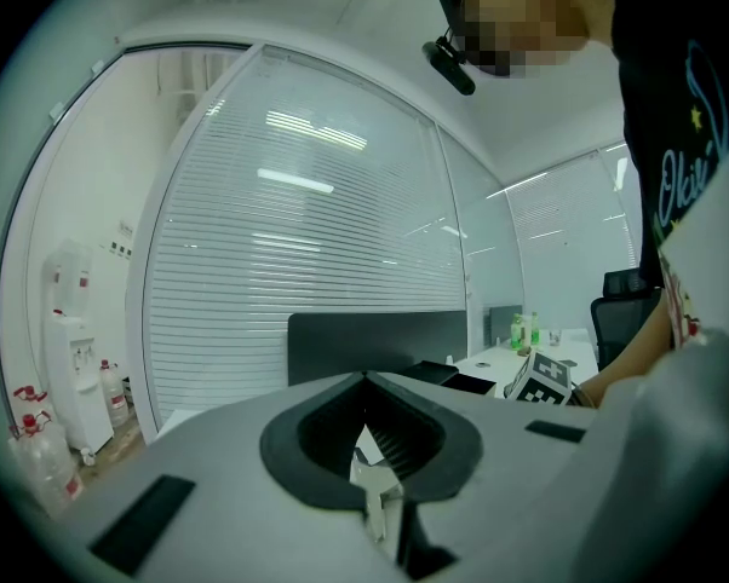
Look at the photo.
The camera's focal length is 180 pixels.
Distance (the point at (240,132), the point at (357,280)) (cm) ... 64
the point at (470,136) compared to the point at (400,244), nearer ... point at (400,244)
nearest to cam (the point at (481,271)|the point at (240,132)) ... point at (240,132)
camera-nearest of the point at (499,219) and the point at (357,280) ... point at (357,280)
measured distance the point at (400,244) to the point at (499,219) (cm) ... 137
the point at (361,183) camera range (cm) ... 63
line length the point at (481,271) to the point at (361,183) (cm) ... 90
